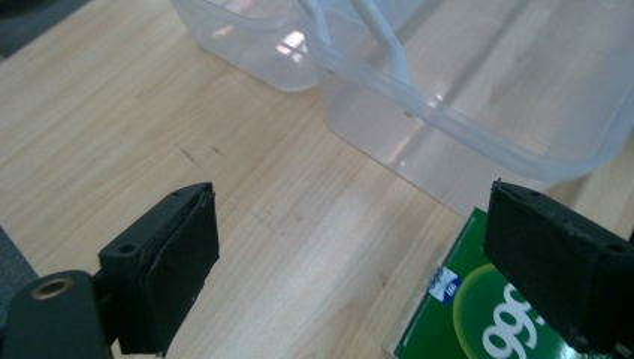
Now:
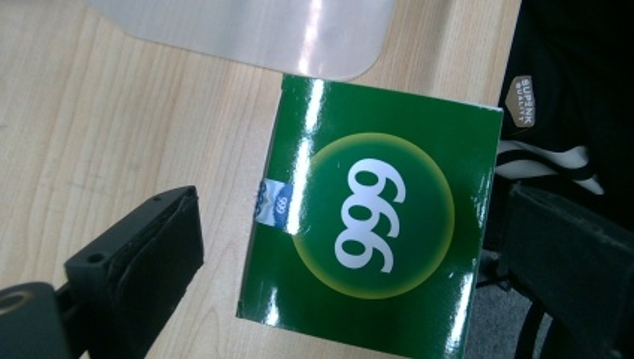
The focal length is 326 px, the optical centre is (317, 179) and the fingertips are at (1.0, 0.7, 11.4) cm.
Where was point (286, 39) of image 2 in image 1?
[446, 174]
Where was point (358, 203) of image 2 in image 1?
[508, 311]
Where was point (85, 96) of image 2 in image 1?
[285, 157]
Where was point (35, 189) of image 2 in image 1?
[222, 203]
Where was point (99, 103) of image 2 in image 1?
[292, 166]
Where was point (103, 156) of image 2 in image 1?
[280, 201]
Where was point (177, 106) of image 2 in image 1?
[346, 189]
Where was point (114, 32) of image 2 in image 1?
[323, 126]
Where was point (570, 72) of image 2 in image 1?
out of view
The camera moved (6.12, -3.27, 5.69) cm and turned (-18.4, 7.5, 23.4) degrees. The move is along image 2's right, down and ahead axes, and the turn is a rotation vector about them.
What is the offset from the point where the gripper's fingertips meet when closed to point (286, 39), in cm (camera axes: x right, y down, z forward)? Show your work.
Match in image 1: (446, 174)
Lens distortion: small
Without the rotation = (446, 174) rotated by (18.4, -7.5, -23.4) degrees = (373, 24)
Shift in x = 373 - 286 = 87 px
Pixels from centre = 373 - 317 = 56 px
Depth = (focal length * move right - pixels from centre * move ahead) / shift = (326 * 6.12 - 56 * 5.69) / 87 = (1995.12 - 318.64) / 87 = 1676.48 / 87 = 19.3 cm
Right of the camera = (x - centre x) * depth / focal length = (286 - 317) * 19.3 / 326 = -1.8 cm
Down from the camera = (y - centre y) * depth / focal length = (39 - 179) * 19.3 / 326 = -8.3 cm
Offset = (right, down, depth) - fingertips = (-1.8, -8.3, 19.3) - (1.0, 0.7, 11.4) = (-2.8, -9.0, 7.9) cm
Between the fingers? no
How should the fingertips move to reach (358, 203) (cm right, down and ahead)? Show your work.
Match in image 1: (508, 311)
Lens distortion: small
Without the rotation = (508, 311) rotated by (18.4, -7.5, -23.4) degrees = (462, 130)
Shift in x = 462 - 358 = 104 px
Pixels from centre = 462 - 317 = 145 px
Depth = (focal length * move right - pixels from centre * move ahead) / shift = (326 * 6.12 - 145 * 5.69) / 104 = (1995.12 - 825.05) / 104 = 1170.07 / 104 = 11.3 cm
Right of the camera = (x - centre x) * depth / focal length = (358 - 317) * 11.3 / 326 = 1.4 cm
Down from the camera = (y - centre y) * depth / focal length = (203 - 179) * 11.3 / 326 = 0.8 cm
Offset = (right, down, depth) - fingertips = (1.4, 0.8, 11.3) - (1.0, 0.7, 11.4) = (0.4, 0.1, -0.1) cm
Between the fingers? yes
